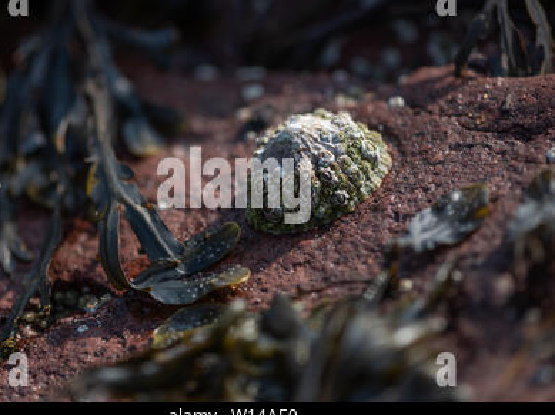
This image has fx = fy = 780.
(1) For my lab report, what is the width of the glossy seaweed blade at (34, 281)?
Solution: 0.7 cm.
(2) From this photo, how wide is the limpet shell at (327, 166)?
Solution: 4.2 cm.
